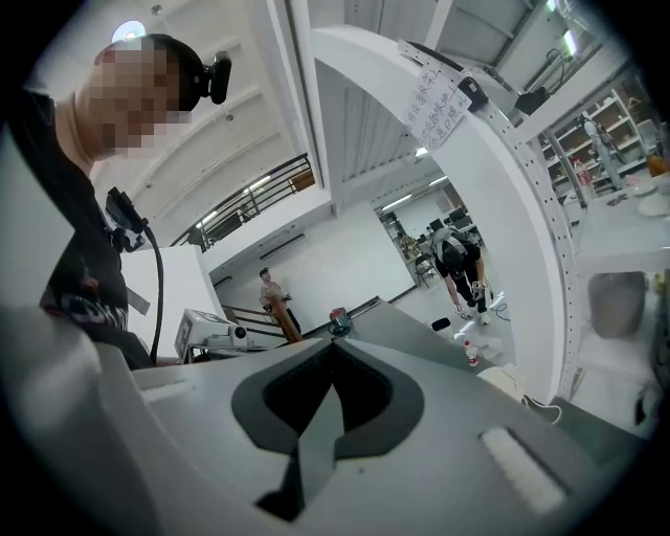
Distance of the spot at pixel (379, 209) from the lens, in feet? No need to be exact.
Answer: about 15 feet
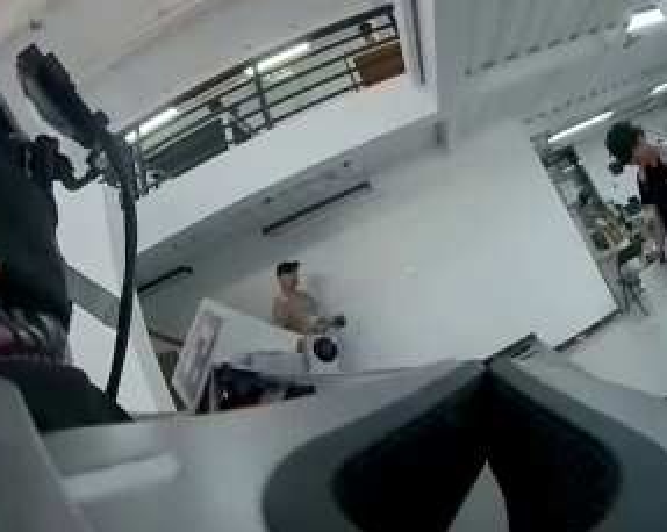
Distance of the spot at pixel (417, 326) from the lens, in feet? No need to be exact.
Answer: about 13 feet
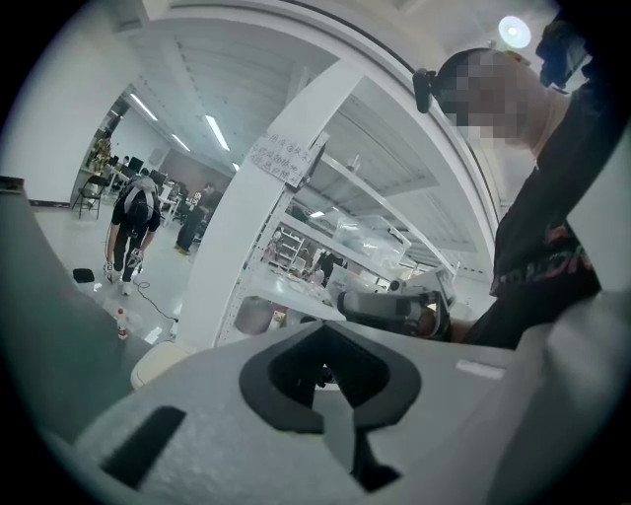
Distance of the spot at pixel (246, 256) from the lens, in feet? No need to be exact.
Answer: about 2 feet
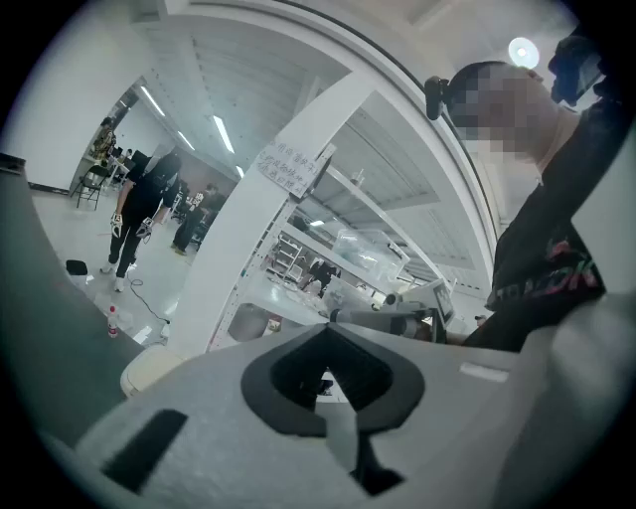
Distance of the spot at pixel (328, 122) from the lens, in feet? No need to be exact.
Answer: about 2 feet
